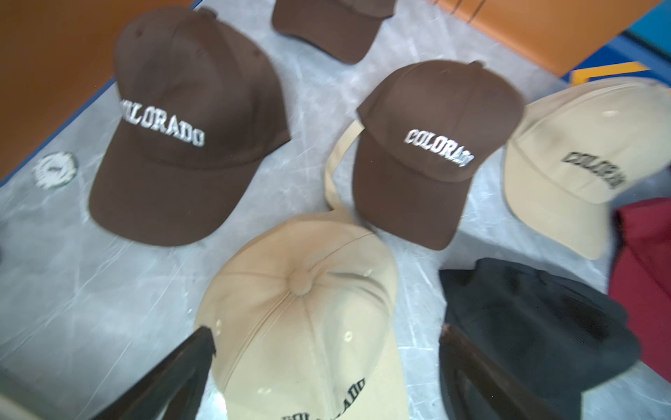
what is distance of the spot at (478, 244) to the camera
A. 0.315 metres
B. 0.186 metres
A.
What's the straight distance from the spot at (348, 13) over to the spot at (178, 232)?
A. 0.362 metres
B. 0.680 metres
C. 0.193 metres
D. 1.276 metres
A.
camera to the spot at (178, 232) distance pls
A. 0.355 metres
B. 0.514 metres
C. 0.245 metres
C.
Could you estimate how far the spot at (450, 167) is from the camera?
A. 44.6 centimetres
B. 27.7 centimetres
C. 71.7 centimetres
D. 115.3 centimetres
B.
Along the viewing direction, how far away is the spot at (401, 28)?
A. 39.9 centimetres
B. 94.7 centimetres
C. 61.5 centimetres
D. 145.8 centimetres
A.
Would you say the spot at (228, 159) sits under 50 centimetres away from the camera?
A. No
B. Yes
B.
